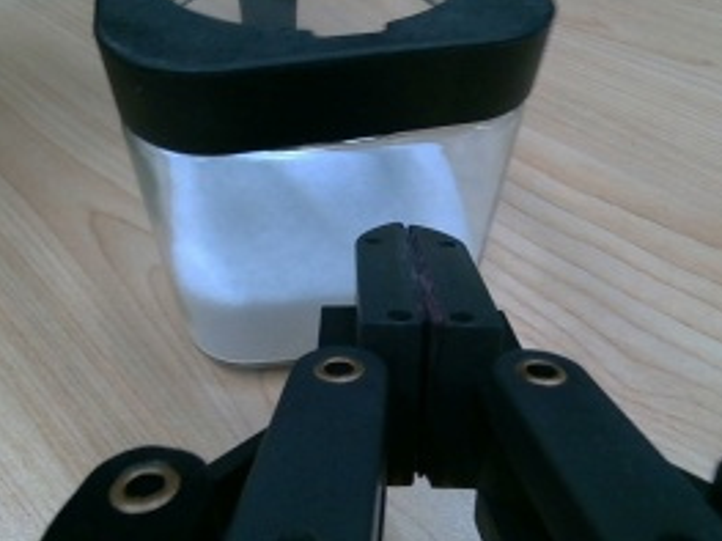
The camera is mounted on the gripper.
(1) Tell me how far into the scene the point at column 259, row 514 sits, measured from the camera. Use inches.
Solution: 2.1
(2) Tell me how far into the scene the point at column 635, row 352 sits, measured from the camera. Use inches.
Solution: 5.9
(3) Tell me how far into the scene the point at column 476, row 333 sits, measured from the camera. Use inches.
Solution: 3.0
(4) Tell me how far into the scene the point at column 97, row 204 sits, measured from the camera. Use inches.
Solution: 7.0
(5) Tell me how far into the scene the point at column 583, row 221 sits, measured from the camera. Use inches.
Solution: 7.1
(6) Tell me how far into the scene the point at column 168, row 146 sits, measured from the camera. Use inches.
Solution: 3.5
